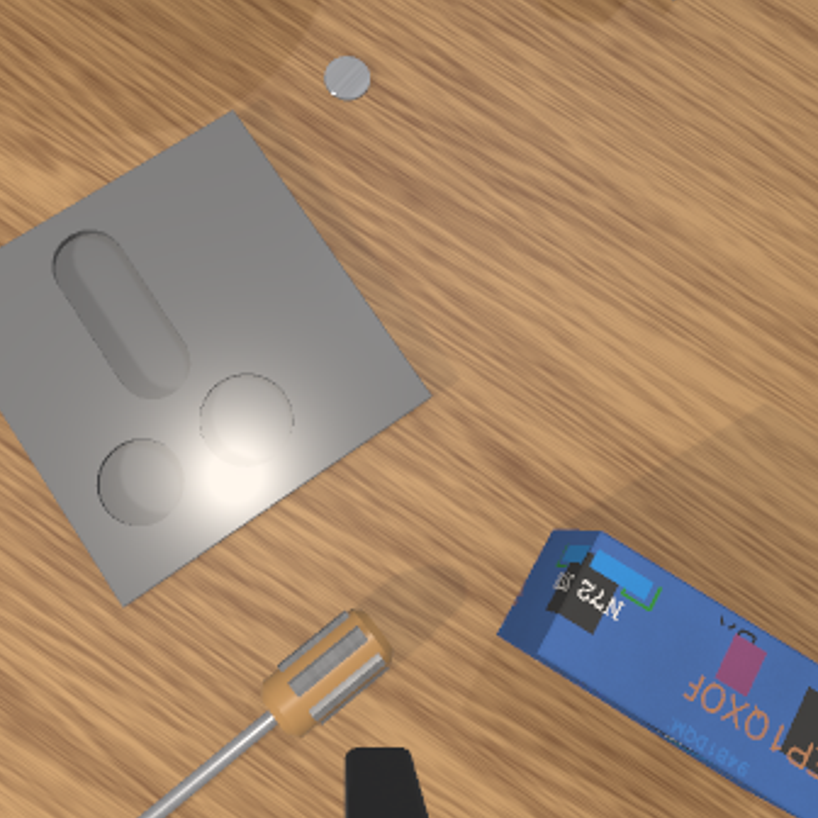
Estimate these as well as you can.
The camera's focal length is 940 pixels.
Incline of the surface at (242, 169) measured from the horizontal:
0°
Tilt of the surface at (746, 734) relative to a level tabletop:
0°
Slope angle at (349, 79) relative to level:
0°
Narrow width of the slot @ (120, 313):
1 in
